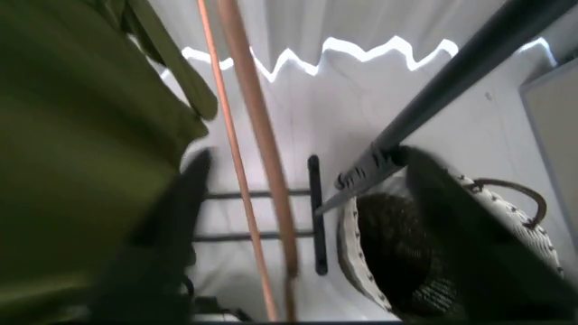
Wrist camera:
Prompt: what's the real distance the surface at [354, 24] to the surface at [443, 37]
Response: About 360 mm

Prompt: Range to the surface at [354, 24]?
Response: About 1005 mm

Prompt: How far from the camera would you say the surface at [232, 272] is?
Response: About 973 mm

